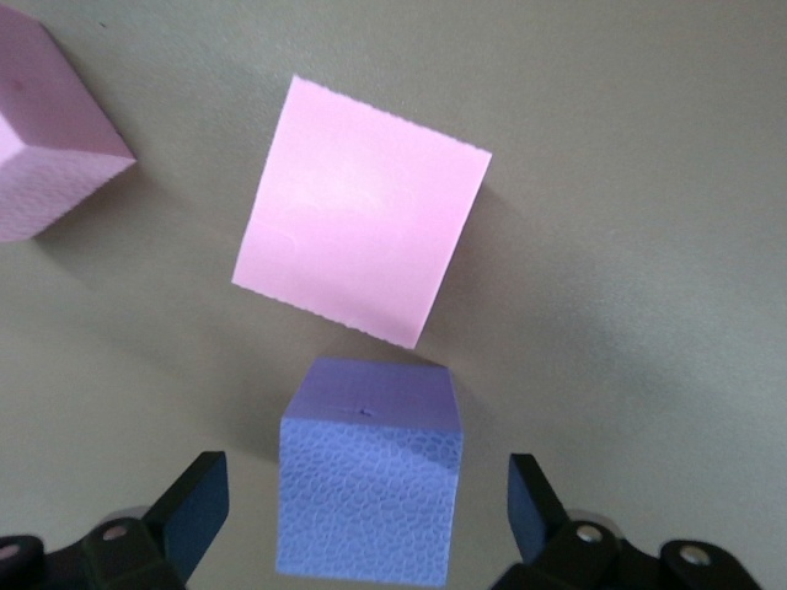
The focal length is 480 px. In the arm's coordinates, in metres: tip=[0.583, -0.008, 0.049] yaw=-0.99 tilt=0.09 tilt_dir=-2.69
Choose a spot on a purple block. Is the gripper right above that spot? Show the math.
Purple block: at (370, 449)
Where the gripper would land: (367, 480)
Offset right in the picture ≈ 0.003 m
Offset up in the picture ≈ 0.015 m
Picture right, in the arm's axes = (cos(yaw), sin(yaw)) = (cos(-0.99), sin(-0.99)) = (0.549, -0.836)
Picture up, in the arm's axes = (-sin(yaw), cos(yaw)) = (0.836, 0.549)
Move = offset right × picture right + offset up × picture up = 0.003 × (0.549, -0.836) + 0.015 × (0.836, 0.549) = (0.014, 0.006) m
Goal = tip + move = (0.583, -0.008) + (0.014, 0.006) = (0.597, -0.002) m
Length of the move = √(0.014² + 0.006²) = 0.015 m
Lined up (within 0.02 m)? 0.015 < 0.02, so yes
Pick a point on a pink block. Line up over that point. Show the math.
Pink block: at (367, 191)
Where the gripper would land: (367, 480)
Offset right in the picture ≈ 0.004 m
Offset up in the picture ≈ 0.097 m
Picture right, in the arm's axes = (cos(yaw), sin(yaw)) = (cos(-0.99), sin(-0.99)) = (0.549, -0.836)
Picture up, in the arm's axes = (-sin(yaw), cos(yaw)) = (0.836, 0.549)
Move = offset right × picture right + offset up × picture up = 0.004 × (0.549, -0.836) + 0.097 × (0.836, 0.549) = (0.083, 0.050) m
Goal = tip + move = (0.583, -0.008) + (0.083, 0.050) = (0.666, 0.042) m
Length of the move = √(0.083² + 0.050²) = 0.097 m
Already lined up (within 0.02 m)? 0.097 ≥ 0.02, so no
